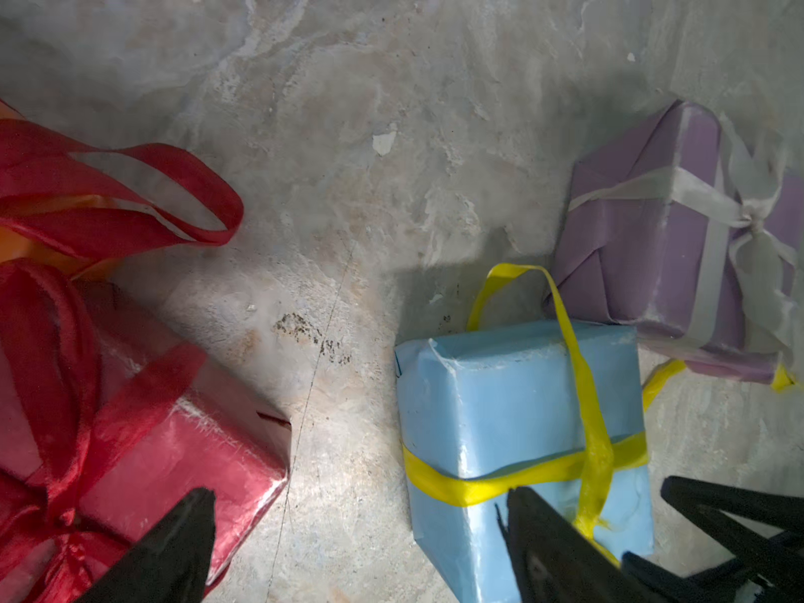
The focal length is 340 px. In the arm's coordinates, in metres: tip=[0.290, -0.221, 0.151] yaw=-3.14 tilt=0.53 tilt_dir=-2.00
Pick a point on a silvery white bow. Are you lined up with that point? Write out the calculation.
Silvery white bow: at (754, 220)
Going straight down, the gripper lands at: (310, 387)
Offset right in the picture: about 0.284 m
Offset up in the picture: about 0.106 m
Picture right, in the arm's axes = (cos(yaw), sin(yaw)) = (cos(-3.14), sin(-3.14)) = (-1.000, -0.002)
Picture up, in the arm's axes = (-sin(yaw), cos(yaw)) = (0.002, -1.000)
Move = offset right * picture right + offset up * picture up = 0.284 * (-1.000, -0.002) + 0.106 * (0.002, -1.000) = (-0.284, -0.107) m
Goal = tip + move = (0.290, -0.221) + (-0.284, -0.107) = (0.006, -0.328) m
Length of the move = sqrt((-0.284)^2 + (-0.107)^2) = 0.303 m
Lined up (within 0.02 m)? 0.303 >= 0.02, so no
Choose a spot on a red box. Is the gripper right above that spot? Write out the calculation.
Red box: at (51, 365)
Going straight down, the gripper lands at: (310, 387)
Offset right in the picture: about -0.106 m
Offset up in the picture: about 0.031 m
Picture right, in the arm's axes = (cos(yaw), sin(yaw)) = (cos(-3.14), sin(-3.14)) = (-1.000, -0.002)
Picture up, in the arm's axes = (-sin(yaw), cos(yaw)) = (0.002, -1.000)
Move = offset right * picture right + offset up * picture up = -0.106 * (-1.000, -0.002) + 0.031 * (0.002, -1.000) = (0.106, -0.031) m
Goal = tip + move = (0.290, -0.221) + (0.106, -0.031) = (0.396, -0.252) m
Length of the move = sqrt(0.106^2 + (-0.031)^2) = 0.110 m
Lined up (within 0.02 m)? 0.110 >= 0.02, so no
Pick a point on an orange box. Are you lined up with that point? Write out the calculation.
Orange box: at (56, 183)
Going straight down, the gripper lands at: (310, 387)
Offset right in the picture: about -0.106 m
Offset up in the picture: about 0.097 m
Picture right, in the arm's axes = (cos(yaw), sin(yaw)) = (cos(-3.14), sin(-3.14)) = (-1.000, -0.002)
Picture up, in the arm's axes = (-sin(yaw), cos(yaw)) = (0.002, -1.000)
Move = offset right * picture right + offset up * picture up = -0.106 * (-1.000, -0.002) + 0.097 * (0.002, -1.000) = (0.106, -0.097) m
Goal = tip + move = (0.290, -0.221) + (0.106, -0.097) = (0.396, -0.318) m
Length of the move = sqrt(0.106^2 + (-0.097)^2) = 0.144 m
Lined up (within 0.02 m)? 0.144 >= 0.02, so no
